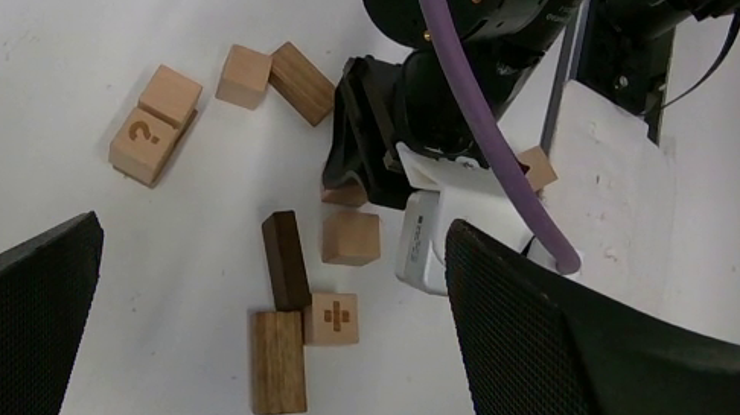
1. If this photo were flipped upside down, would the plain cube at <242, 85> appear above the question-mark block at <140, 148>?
no
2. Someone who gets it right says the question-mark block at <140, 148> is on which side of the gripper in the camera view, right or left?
left
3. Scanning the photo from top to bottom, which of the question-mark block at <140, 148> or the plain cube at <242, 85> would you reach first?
the plain cube
